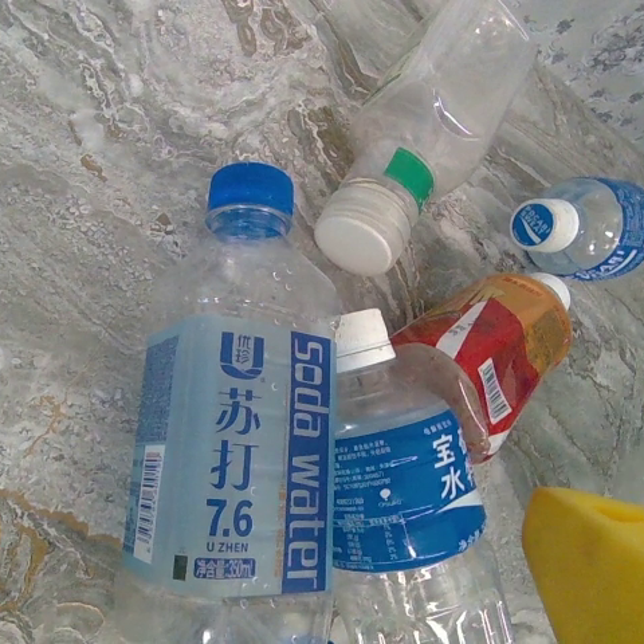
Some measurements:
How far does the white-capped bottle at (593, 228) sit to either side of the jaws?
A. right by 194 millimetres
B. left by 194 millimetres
A.
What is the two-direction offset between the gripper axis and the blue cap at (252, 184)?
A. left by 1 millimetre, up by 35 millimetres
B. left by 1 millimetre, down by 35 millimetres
A.
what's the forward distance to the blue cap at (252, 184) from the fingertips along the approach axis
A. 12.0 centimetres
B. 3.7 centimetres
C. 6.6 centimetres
A.
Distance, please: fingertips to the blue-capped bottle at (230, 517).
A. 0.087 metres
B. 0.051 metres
B.
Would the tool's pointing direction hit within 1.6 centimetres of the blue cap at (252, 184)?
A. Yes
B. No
B.
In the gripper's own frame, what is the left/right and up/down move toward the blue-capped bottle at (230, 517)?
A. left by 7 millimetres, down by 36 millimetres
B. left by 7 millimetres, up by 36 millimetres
A.
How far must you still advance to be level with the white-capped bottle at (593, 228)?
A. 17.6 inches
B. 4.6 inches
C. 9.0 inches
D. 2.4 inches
C.
